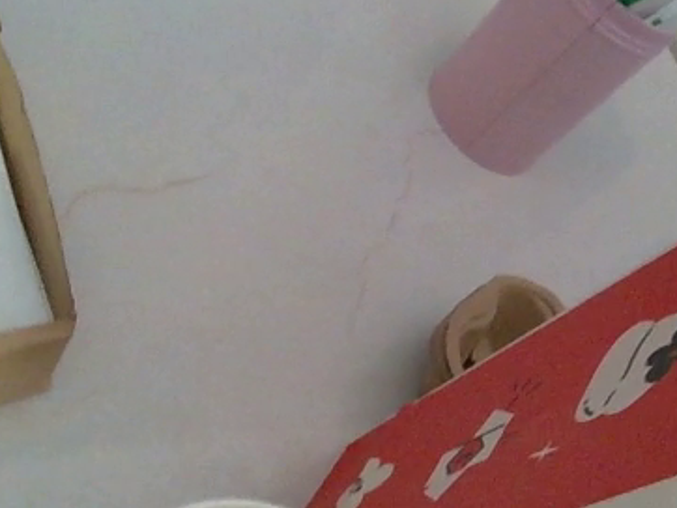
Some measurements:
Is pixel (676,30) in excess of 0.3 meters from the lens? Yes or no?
Yes
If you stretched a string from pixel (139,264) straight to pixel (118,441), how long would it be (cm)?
Best guess: 8.9 centimeters.
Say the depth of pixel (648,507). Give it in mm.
Depth: 154 millimeters.
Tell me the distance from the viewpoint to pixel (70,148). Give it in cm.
Somewhere near 38.3 centimeters.
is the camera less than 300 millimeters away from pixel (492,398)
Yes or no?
Yes
